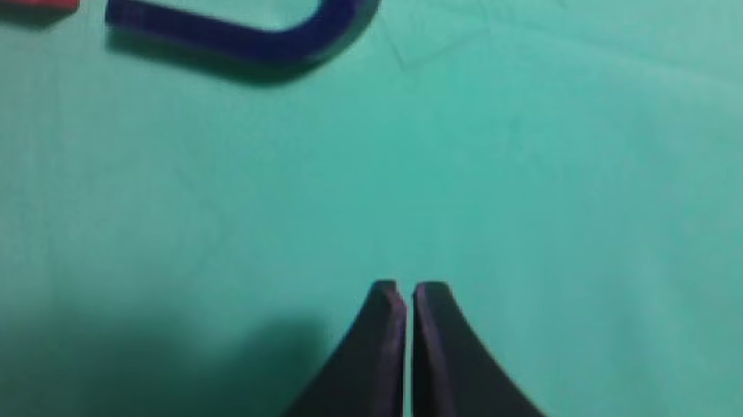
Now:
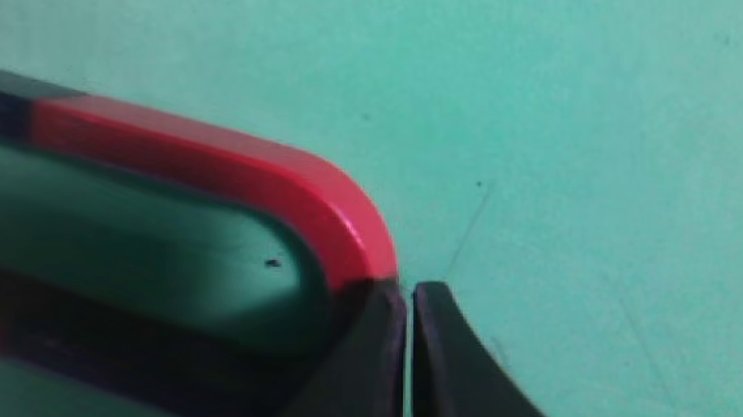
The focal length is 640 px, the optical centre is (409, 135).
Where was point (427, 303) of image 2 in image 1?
on the gripper
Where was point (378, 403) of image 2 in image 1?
on the gripper
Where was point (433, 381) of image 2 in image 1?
on the gripper
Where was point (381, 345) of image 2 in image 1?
on the gripper
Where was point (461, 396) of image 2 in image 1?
on the gripper
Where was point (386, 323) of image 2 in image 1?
on the gripper
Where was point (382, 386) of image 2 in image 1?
on the gripper
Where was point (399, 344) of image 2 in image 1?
on the gripper
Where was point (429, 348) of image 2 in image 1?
on the gripper
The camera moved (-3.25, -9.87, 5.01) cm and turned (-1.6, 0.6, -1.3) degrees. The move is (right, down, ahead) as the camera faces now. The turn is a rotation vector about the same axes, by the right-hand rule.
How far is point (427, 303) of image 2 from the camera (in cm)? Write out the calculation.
Match in image 1: it moves with the camera, so can't triangulate
Depth ≈ 10.3 cm
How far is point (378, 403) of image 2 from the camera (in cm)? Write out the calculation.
Match in image 1: it moves with the camera, so can't triangulate
Depth ≈ 7.7 cm
